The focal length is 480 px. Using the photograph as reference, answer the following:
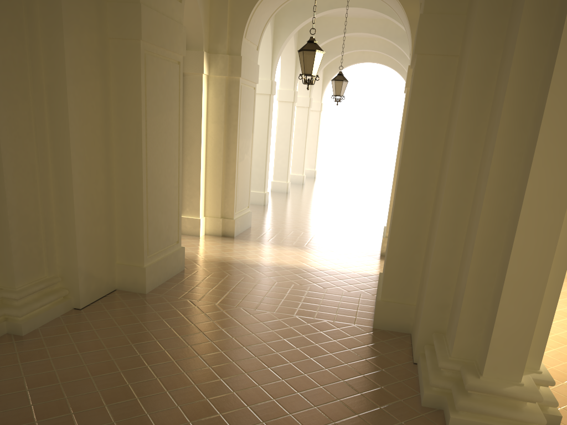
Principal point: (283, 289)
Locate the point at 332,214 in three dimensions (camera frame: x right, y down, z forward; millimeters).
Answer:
(1609, -2458, 15919)

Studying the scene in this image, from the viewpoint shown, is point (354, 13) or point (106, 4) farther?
point (354, 13)

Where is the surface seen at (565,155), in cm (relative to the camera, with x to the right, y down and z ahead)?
(230, -110, 396)

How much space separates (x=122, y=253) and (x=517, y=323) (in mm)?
5608

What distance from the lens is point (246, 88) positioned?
11.2 metres

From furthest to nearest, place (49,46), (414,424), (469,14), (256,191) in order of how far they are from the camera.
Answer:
1. (256,191)
2. (49,46)
3. (469,14)
4. (414,424)

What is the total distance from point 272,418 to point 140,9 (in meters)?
5.45

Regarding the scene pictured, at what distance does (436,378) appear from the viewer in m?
4.99

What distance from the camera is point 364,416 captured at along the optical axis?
4745 millimetres

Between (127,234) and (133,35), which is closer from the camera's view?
(133,35)

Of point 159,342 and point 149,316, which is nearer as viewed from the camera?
point 159,342

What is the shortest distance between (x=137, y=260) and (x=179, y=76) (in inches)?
120

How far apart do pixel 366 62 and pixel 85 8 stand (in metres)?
22.1

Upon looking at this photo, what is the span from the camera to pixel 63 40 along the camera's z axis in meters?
5.67

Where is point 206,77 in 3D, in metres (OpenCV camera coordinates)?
(-1.68, -4.67, 10.63)

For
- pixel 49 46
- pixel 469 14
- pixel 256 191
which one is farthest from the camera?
pixel 256 191

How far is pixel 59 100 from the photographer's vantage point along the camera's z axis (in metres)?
5.90

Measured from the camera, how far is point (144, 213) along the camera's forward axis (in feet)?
23.7

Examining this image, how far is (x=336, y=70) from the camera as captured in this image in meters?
25.6

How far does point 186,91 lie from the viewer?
417 inches

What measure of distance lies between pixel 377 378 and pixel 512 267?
6.45 feet

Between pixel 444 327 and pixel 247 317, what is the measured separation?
271 cm

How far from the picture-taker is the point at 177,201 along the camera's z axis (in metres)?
8.32
